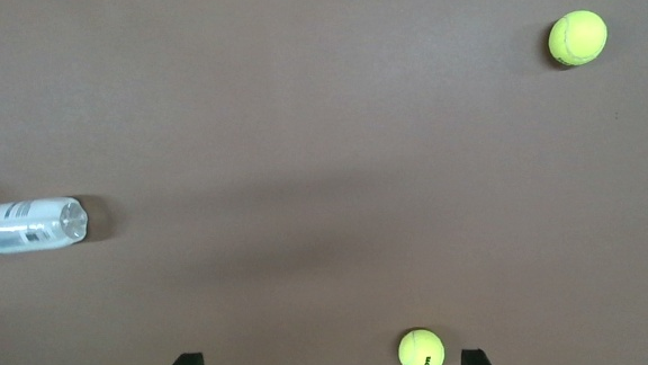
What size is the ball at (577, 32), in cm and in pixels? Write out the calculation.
Real size ≈ 6.5 cm
Endpoints: (577, 10), (577, 64)
Size in pixels = 64 - 10 = 54 px
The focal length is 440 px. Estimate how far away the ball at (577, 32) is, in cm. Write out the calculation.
Depth = focal length * real size / size in pixels = 440 * 6.5 / 54 = 53.0 cm
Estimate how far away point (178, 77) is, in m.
0.62
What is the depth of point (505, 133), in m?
0.62
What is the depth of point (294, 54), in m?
0.61
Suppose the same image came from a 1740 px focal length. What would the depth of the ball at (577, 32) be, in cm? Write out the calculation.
Depth = focal length * real size / size in pixels = 1740 * 6.5 / 54 = 209.4 cm
